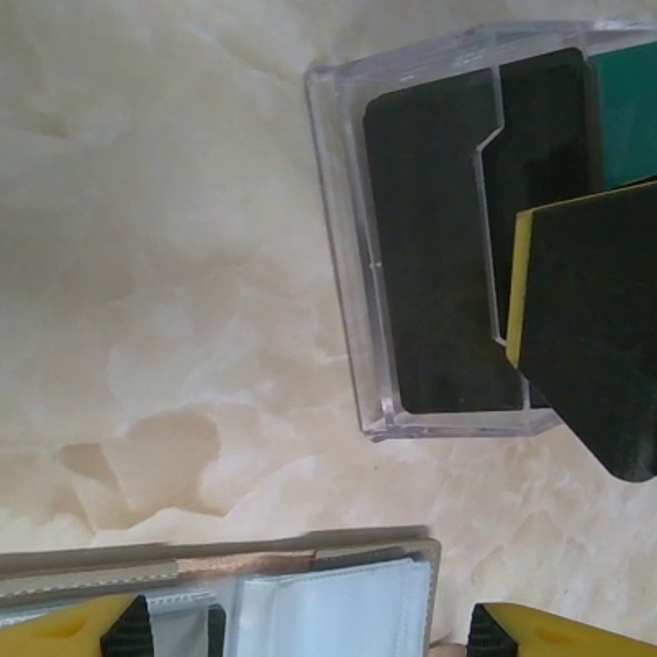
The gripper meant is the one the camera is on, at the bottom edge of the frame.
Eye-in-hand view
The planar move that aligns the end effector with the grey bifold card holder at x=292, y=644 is 0 centimeters to the left and 6 centimeters down.
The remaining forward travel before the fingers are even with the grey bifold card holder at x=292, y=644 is 6 centimeters.
